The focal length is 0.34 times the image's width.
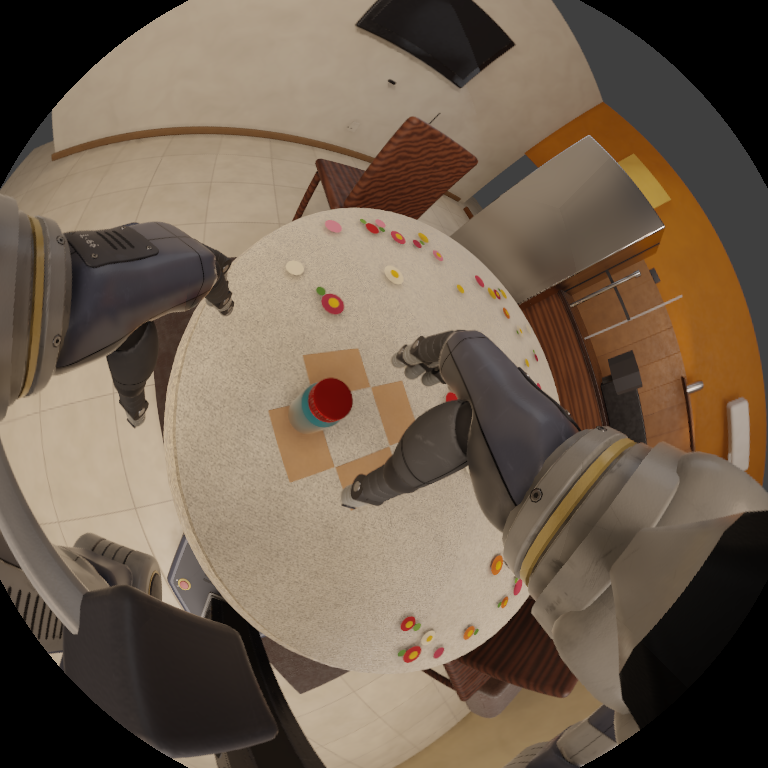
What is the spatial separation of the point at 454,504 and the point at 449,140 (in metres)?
1.29

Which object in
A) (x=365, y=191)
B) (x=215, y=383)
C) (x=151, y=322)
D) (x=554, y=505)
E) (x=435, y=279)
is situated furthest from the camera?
(x=365, y=191)

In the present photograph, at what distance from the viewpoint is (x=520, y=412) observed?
2.94 inches

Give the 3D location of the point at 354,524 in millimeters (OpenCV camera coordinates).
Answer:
(-55, 264, 437)

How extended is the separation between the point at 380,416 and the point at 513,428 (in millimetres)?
471

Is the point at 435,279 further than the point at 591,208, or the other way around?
the point at 591,208

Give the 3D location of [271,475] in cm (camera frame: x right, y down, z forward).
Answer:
(-18.7, 15.2, 38.5)

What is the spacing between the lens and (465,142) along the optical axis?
7.245ft

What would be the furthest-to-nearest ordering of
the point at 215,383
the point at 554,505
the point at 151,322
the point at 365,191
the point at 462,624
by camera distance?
1. the point at 365,191
2. the point at 462,624
3. the point at 215,383
4. the point at 151,322
5. the point at 554,505

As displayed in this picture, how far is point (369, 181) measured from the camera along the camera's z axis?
857 mm

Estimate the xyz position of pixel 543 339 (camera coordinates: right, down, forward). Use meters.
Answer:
(1.413, -0.394, 1.979)

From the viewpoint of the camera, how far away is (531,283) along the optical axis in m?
1.73

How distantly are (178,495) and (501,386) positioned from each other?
0.47 metres

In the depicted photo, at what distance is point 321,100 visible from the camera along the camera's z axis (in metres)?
1.35

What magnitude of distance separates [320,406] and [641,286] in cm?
361.2

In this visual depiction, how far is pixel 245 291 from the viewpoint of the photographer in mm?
443

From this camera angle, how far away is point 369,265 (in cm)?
65.6

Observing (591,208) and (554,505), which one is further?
(591,208)

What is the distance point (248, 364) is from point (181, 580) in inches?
32.41

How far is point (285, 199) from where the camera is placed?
4.920 ft

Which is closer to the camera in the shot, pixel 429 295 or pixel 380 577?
pixel 380 577

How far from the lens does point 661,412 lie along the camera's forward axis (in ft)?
5.94

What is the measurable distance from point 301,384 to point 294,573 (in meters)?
0.35
